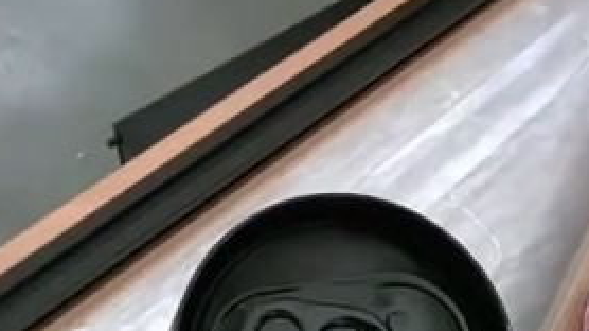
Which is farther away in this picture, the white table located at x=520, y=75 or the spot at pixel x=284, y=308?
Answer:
That's the white table located at x=520, y=75.
